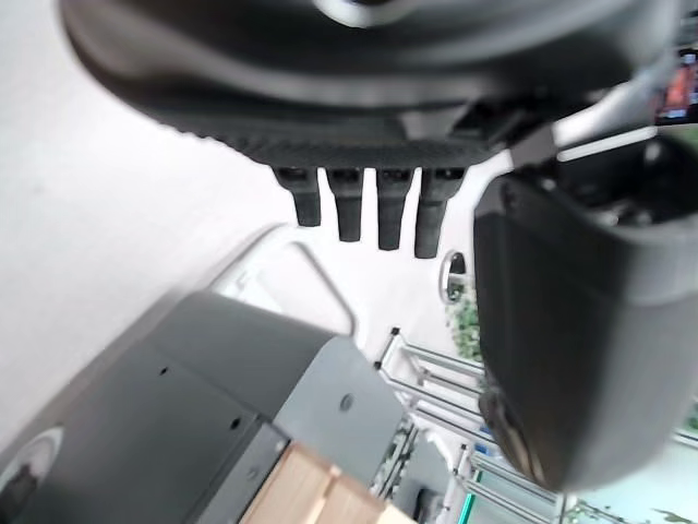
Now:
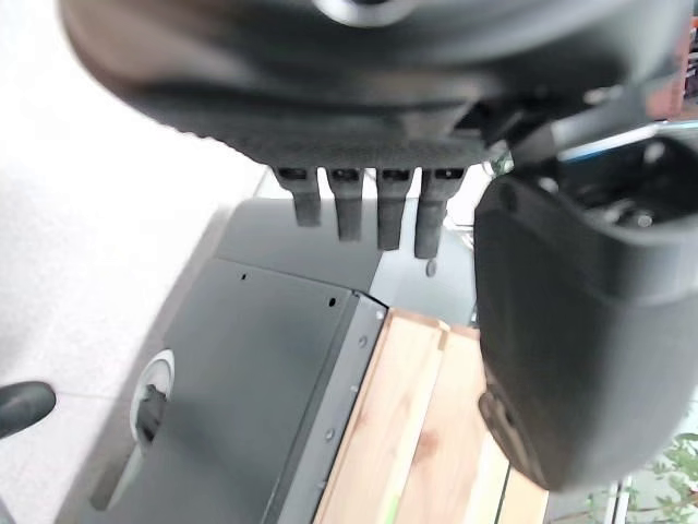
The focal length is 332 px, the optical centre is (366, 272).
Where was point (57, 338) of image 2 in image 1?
out of view
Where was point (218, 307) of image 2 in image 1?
[128, 396]
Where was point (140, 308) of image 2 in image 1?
[48, 375]
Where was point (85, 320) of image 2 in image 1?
out of view
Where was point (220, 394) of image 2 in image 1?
[92, 498]
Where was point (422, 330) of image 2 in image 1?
[315, 471]
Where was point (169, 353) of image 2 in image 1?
[60, 432]
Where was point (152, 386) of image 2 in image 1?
[25, 467]
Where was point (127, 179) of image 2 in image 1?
[90, 251]
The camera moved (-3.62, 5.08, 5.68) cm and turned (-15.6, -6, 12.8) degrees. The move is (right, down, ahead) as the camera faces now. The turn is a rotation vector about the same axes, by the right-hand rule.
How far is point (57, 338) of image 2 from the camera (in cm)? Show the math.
In image 1: out of view, so can't triangulate
Depth ≈ 46.8 cm
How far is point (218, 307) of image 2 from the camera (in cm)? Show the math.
In image 1: (128, 396)
Lens distortion: small
Corrected for the turn = (128, 396) rotated by (15.6, 6, -12.8) degrees = (211, 335)
Parallax in y = 335 - 307 = 28 px
Pixels from centre = 335 - 272 = 63 px
Depth = (focal length * move down - pixels from centre * move ahead) / parallax = (332 * 5.08 - 63 * 5.68) / 28 = (1686.56 - 357.84) / 28 = 1328.72 / 28 = 47.5 cm
